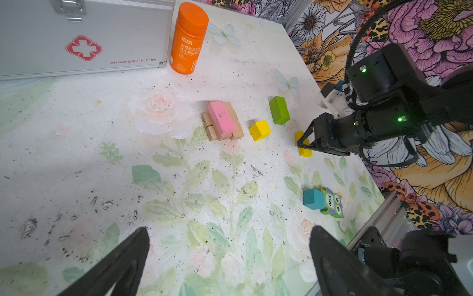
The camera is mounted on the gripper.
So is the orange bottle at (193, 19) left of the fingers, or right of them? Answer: Left.
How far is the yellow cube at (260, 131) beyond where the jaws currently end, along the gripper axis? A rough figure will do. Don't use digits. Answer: Twenty-six centimetres.
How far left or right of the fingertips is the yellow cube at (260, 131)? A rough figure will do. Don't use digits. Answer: Right by seven centimetres.
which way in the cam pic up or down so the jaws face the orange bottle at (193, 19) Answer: Up.
